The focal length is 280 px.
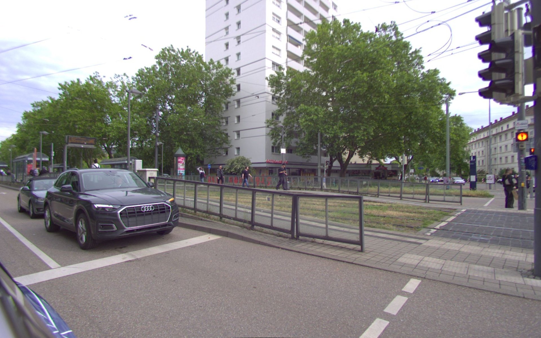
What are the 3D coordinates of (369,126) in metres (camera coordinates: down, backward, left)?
(-4.49, -31.42, -11.57)

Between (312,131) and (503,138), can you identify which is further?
(503,138)

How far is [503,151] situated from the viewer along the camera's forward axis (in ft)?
250

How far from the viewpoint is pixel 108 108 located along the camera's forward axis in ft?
169

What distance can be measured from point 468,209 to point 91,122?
5249cm

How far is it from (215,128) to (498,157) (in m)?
81.8

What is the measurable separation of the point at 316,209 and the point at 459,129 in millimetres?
50301

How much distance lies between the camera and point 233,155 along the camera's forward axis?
5044 cm

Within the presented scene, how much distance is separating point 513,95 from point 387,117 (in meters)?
35.1

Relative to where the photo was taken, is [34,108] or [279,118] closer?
[279,118]

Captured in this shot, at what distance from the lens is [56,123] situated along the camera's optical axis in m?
57.6

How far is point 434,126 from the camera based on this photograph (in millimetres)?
30642

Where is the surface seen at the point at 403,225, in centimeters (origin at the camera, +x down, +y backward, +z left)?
(164, -828, -406)

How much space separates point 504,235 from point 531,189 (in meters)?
16.0

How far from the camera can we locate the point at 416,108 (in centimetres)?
3384

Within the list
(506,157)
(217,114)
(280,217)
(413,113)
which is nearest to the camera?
(280,217)

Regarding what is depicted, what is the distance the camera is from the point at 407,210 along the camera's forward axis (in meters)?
11.7

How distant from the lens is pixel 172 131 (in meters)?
43.8

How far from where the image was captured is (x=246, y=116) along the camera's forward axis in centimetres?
4843

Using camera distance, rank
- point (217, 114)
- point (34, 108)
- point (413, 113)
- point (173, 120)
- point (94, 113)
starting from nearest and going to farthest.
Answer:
1. point (413, 113)
2. point (173, 120)
3. point (217, 114)
4. point (94, 113)
5. point (34, 108)

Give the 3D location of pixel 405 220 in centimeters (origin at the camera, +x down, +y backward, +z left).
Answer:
(165, -909, -449)

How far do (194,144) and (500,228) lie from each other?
132 ft

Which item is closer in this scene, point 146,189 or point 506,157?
point 146,189
